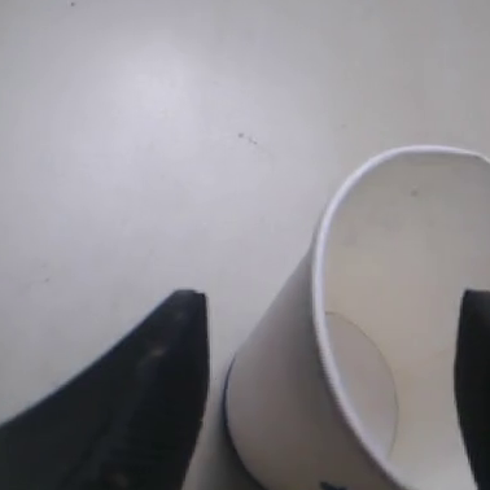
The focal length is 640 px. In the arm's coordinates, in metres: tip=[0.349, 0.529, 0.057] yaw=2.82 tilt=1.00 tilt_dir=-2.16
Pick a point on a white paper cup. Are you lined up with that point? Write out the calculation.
White paper cup: at (342, 407)
Spot straight below the gripper: (261, 394)
Offset right in the picture ≈ -0.004 m
Offset up in the picture ≈ -0.016 m
Picture right, in the arm's axes = (cos(yaw), sin(yaw)) = (cos(2.82), sin(2.82)) = (-0.949, 0.316)
Picture up, in the arm's axes = (-sin(yaw), cos(yaw)) = (-0.316, -0.949)
Move = offset right × picture right + offset up × picture up = -0.004 × (-0.949, 0.316) + (-0.016) × (-0.316, -0.949) = (0.009, 0.014) m
Goal = tip + move = (0.349, 0.529) + (0.009, 0.014) = (0.358, 0.543) m
Length of the move = √(0.009² + 0.014²) = 0.017 m
Lined up (within 0.02 m)? 0.017 < 0.02, so yes
